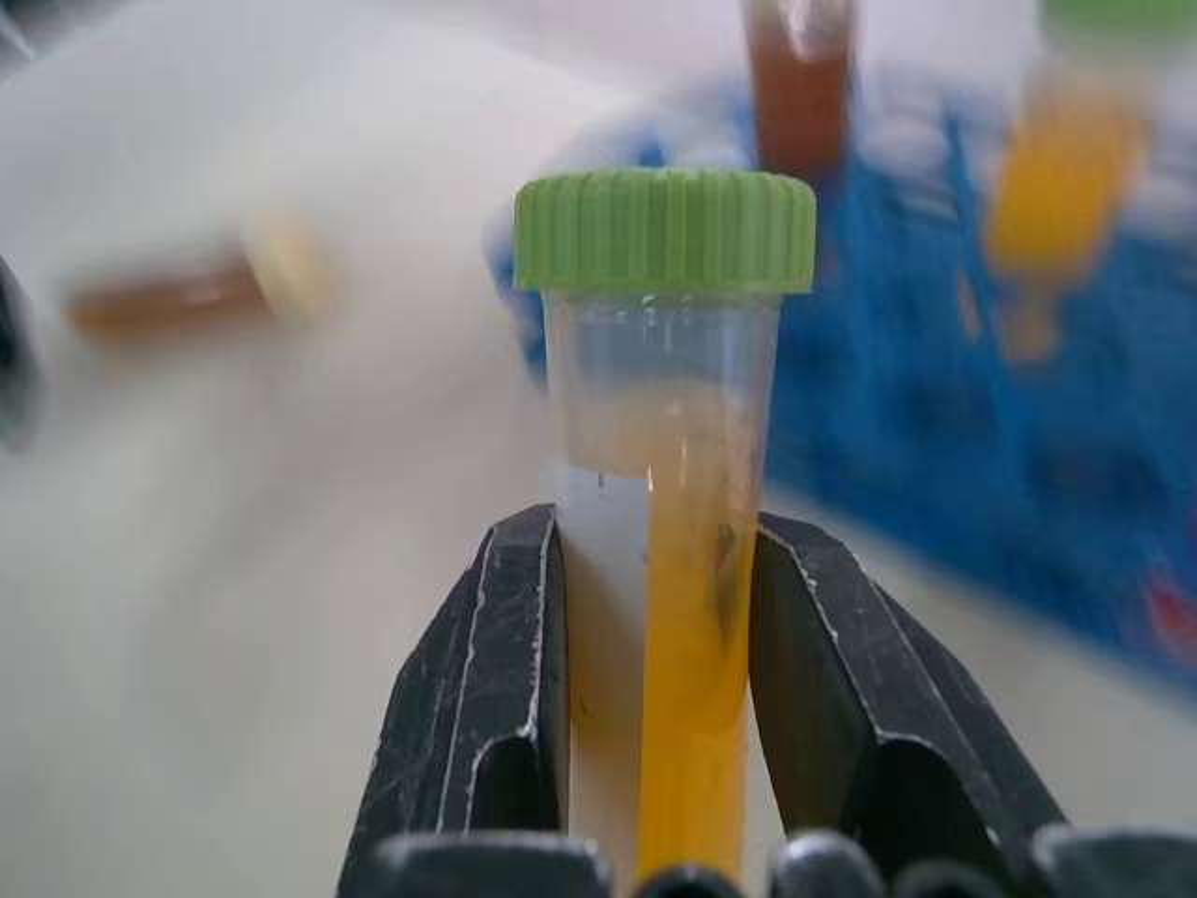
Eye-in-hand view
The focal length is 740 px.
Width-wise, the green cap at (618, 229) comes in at 1.2cm.
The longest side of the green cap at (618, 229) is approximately 3.3cm.
